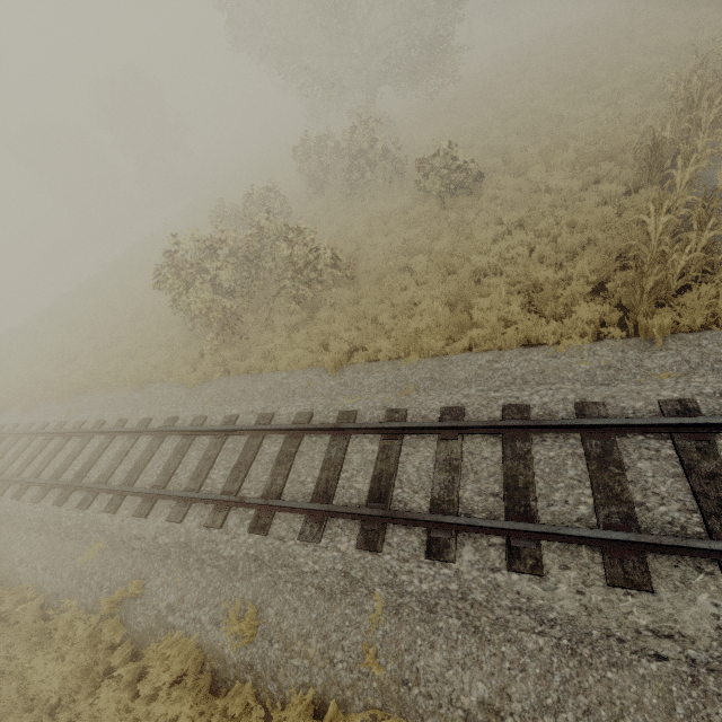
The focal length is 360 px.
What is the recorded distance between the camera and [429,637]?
173 inches

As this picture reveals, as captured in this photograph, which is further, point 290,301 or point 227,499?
point 290,301

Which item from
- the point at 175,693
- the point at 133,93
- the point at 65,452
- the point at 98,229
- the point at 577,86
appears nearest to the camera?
the point at 175,693

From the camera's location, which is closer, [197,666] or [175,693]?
[175,693]

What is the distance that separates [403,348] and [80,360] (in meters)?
15.2

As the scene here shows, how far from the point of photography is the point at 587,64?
57.0ft

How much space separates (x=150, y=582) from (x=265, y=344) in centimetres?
655

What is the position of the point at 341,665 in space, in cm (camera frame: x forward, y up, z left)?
(456, -384, 25)

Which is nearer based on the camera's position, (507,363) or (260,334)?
(507,363)

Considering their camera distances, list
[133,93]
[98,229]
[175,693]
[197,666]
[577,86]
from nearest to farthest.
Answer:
[175,693] < [197,666] < [577,86] < [133,93] < [98,229]

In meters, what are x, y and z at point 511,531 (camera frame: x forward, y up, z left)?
(4.64, -2.20, -1.94)

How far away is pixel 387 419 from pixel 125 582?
5680 mm

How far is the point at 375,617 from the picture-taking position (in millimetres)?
4719

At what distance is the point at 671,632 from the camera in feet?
11.9

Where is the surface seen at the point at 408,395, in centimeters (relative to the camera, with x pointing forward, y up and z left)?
(708, -67, -94)

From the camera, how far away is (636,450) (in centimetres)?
482

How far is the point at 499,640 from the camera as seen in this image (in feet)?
13.6

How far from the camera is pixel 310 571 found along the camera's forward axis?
541cm

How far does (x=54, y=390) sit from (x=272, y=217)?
11312 mm

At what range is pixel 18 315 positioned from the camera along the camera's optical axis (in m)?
29.9

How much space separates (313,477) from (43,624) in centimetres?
609

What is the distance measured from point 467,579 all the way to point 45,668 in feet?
24.3
